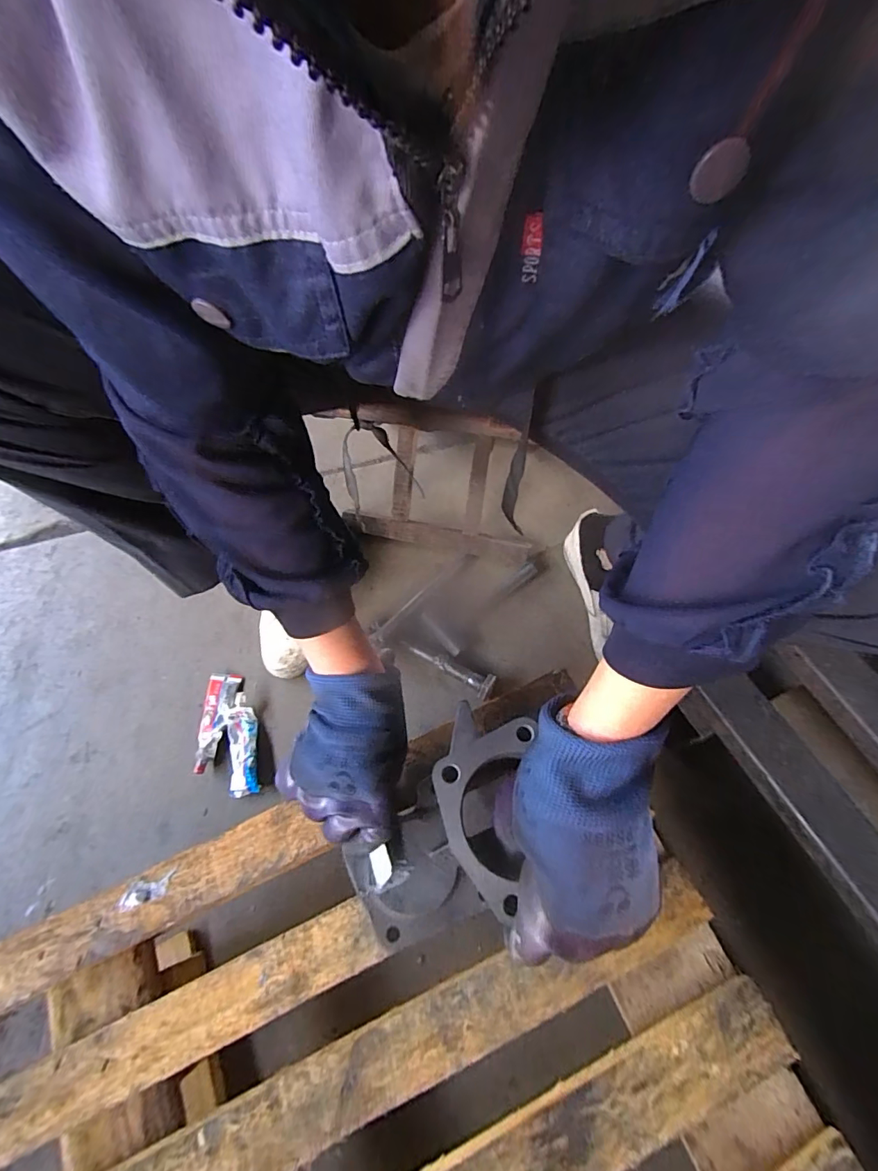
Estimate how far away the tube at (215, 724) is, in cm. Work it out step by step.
Edge pixels: (230, 674), (194, 773)
Actual size ≈ 13.3 cm
Apparent size = √((230 - 194)² + (773 - 674)²) = 105 px
Focal length ≈ 470 px
Depth = focal length · actual size / apparent size = 470 · 13.3 / 105 = 59.5 cm
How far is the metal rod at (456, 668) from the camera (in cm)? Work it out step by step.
Edge pixels: (407, 642), (490, 697)
Actual size ≈ 12.5 cm
Apparent size = √((490 - 407)² + (697 - 642)²) = 100 px
Depth = focal length · actual size / apparent size = 470 · 12.5 / 100 = 58.8 cm
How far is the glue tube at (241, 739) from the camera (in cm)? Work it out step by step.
Edge pixels: (241, 692), (243, 798)
Actual size ≈ 12.8 cm
Apparent size = √((243 - 241)² + (798 - 692)²) = 106 px
Depth = focal length · actual size / apparent size = 470 · 12.8 / 106 = 56.8 cm
